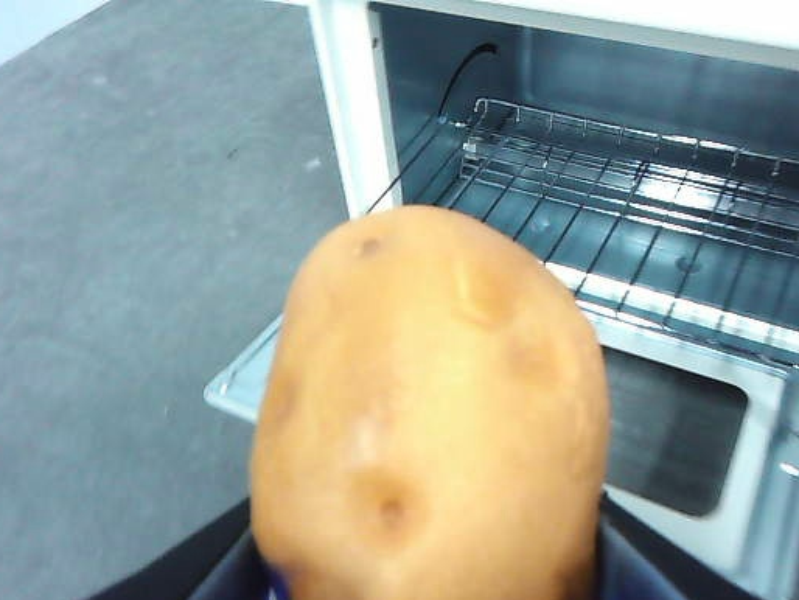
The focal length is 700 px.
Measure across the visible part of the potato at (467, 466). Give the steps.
Actual size ≈ 5.2 cm
Opposite edges: (253, 447), (601, 479)
Size in pixels = sqrt((601 - 253)^2 + (479 - 447)^2) = 349 px
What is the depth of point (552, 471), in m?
0.097
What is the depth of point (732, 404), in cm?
40.6
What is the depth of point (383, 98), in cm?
38.5
